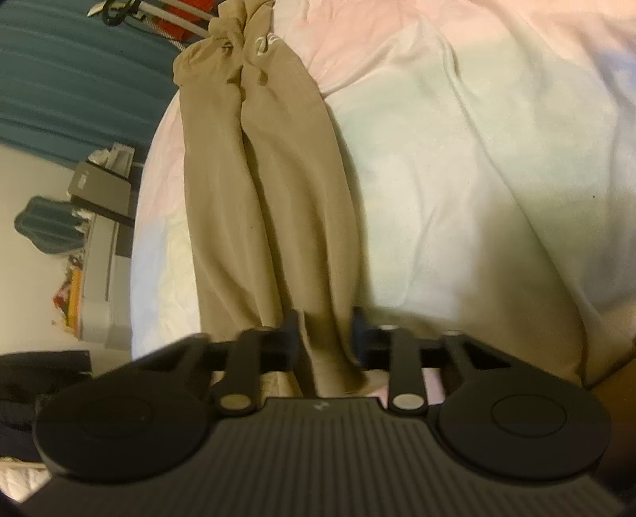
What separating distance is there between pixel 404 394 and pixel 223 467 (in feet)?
0.140

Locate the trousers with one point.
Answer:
[258,179]

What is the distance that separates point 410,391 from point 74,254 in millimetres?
2235

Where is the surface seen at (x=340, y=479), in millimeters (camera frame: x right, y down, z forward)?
(3, 39, 39)

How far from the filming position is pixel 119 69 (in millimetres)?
1179

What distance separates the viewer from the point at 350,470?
40mm

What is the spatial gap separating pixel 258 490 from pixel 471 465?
1.50 inches

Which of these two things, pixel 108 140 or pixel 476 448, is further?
pixel 108 140

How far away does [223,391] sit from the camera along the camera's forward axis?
0.198ft

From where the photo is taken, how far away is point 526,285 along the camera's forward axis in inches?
4.00

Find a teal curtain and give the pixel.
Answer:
[72,76]

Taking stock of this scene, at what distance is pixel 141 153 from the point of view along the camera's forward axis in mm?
1721

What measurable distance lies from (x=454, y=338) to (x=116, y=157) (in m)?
2.286

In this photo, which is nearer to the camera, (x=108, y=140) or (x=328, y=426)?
(x=328, y=426)

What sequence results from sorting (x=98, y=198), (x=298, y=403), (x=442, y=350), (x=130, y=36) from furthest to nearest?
(x=98, y=198), (x=130, y=36), (x=442, y=350), (x=298, y=403)

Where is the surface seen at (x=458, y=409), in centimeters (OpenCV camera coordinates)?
(3.0, 3.5, 5.2)

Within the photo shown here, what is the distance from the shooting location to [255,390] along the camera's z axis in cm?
6.2

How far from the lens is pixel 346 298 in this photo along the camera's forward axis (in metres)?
0.132

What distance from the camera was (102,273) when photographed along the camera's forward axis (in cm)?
132.0
